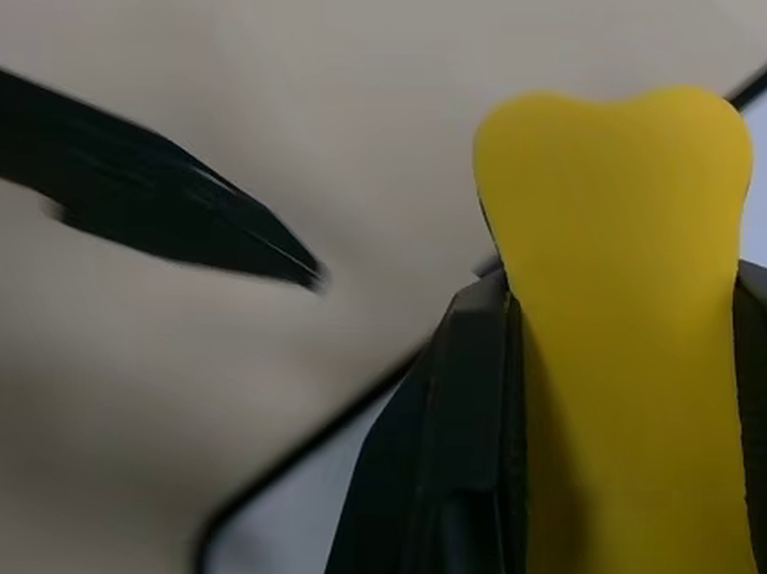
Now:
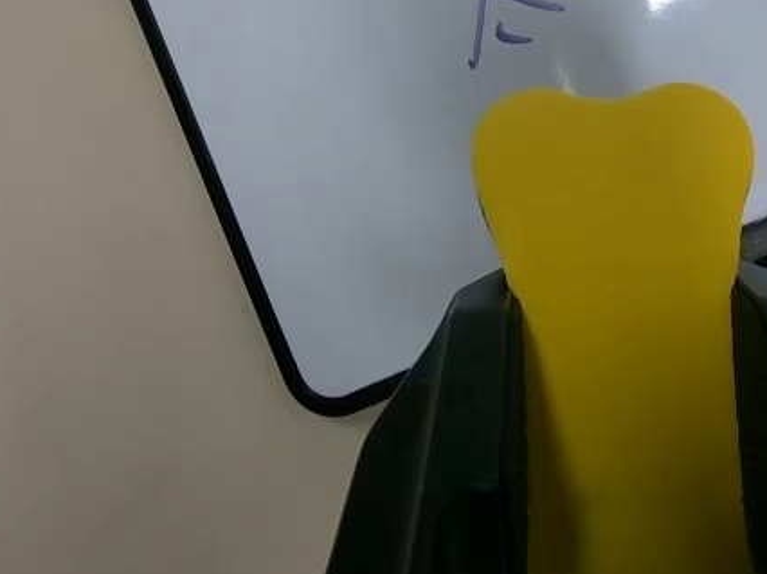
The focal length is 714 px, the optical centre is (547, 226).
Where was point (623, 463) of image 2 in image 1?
moved
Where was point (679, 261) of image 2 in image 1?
moved
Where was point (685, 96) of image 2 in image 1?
moved
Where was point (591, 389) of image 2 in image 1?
moved
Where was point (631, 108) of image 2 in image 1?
moved
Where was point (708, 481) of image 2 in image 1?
moved
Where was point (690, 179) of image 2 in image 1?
moved
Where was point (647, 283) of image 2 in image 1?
moved
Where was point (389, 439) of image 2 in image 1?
on the gripper
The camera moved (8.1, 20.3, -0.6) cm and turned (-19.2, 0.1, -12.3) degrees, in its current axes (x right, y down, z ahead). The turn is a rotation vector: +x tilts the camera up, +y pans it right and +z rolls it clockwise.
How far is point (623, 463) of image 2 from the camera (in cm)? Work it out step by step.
Match in image 1: it moved, so can't triangulate
Estimated depth ≈ 8.0 cm
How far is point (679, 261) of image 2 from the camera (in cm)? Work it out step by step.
Match in image 1: it moved, so can't triangulate
Estimated depth ≈ 8.4 cm
